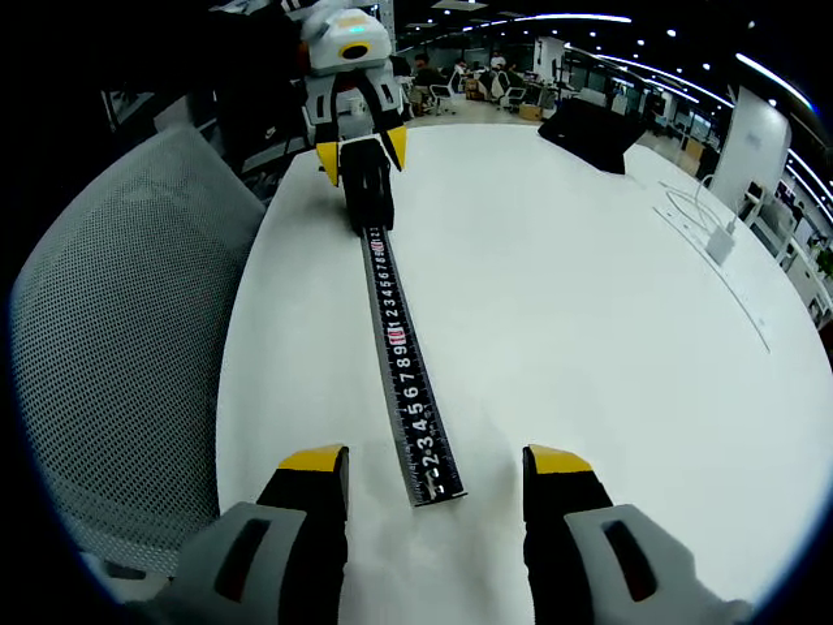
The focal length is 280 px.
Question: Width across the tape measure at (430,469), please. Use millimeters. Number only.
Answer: 26

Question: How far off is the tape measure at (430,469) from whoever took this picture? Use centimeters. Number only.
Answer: 12.1

